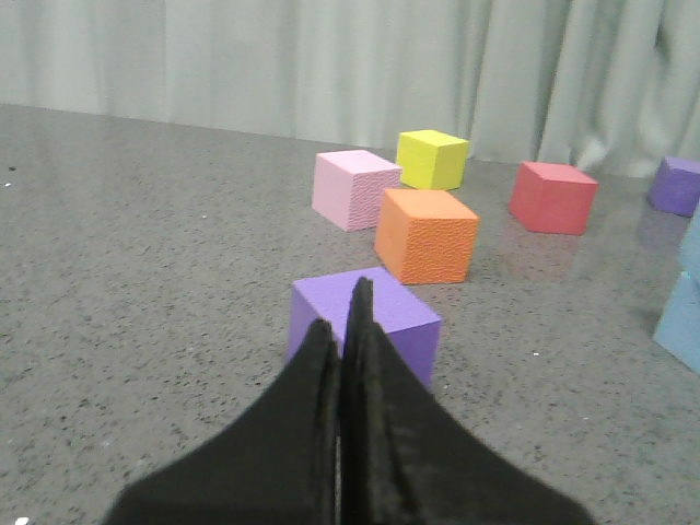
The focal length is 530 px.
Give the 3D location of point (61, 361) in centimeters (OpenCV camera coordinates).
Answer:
(-16.1, 6.9, 30.1)

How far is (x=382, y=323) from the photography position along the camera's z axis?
0.271m

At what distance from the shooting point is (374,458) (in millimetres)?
73

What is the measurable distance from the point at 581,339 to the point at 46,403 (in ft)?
1.119

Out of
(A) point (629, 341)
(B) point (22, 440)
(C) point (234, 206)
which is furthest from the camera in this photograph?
(C) point (234, 206)

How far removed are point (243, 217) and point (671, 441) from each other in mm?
374

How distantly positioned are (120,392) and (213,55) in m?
0.569

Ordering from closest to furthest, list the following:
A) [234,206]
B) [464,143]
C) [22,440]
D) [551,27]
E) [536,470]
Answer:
[22,440] → [536,470] → [234,206] → [464,143] → [551,27]

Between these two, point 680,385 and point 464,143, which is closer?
point 680,385

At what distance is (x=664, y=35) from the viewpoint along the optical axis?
0.761 meters

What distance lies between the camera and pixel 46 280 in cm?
37.2

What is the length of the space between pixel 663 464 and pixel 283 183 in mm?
444

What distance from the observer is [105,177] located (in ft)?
1.824

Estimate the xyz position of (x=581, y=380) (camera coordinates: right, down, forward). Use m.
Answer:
(0.148, 0.091, 0.347)

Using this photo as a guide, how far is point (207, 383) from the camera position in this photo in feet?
0.982

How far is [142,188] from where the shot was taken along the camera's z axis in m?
0.541

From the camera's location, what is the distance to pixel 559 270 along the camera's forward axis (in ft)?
1.614

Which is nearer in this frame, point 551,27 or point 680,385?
point 680,385

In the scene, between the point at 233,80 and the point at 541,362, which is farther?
the point at 233,80

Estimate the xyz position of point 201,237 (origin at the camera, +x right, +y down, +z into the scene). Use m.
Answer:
(-0.128, 0.000, 0.460)

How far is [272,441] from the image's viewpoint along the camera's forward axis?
7.0 cm

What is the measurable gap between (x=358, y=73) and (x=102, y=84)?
0.358m

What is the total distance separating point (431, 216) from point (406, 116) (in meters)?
0.412
